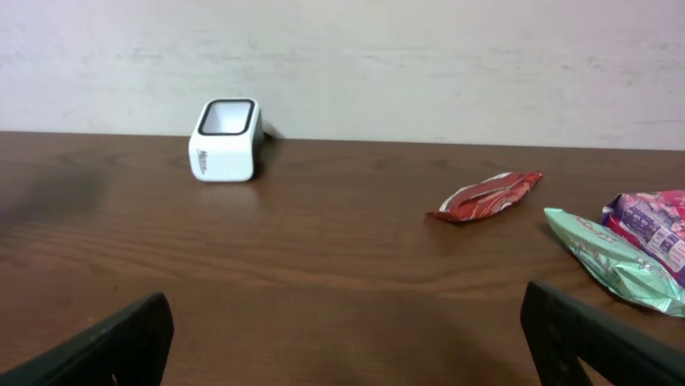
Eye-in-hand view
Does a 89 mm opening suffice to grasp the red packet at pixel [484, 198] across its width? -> yes
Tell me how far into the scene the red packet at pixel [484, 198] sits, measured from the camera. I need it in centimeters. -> 40.4 cm from the camera.
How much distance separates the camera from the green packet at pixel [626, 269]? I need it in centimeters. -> About 27.5 cm.
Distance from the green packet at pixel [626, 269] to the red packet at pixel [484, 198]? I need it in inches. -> About 6.0 in.
